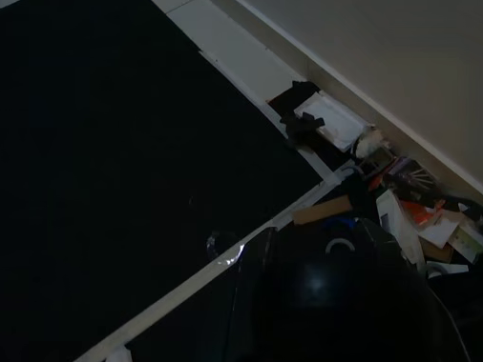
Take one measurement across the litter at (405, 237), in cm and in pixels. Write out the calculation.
True size ≈ 16.3 cm
Endpoints: (379, 196), (424, 266)
Apparent size = √((424 − 379)² + (266 − 196)²) = 83 px
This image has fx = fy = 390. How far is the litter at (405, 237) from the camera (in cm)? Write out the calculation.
Distance from the camera = focal length × true size / apparent size = 390 × 16.3 / 83 = 76.6 cm
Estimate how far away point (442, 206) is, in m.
0.81
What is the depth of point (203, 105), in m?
1.06
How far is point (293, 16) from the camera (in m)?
0.97
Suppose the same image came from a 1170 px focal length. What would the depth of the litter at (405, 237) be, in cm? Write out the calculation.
Distance from the camera = focal length × true size / apparent size = 1170 × 16.3 / 83 = 229.8 cm
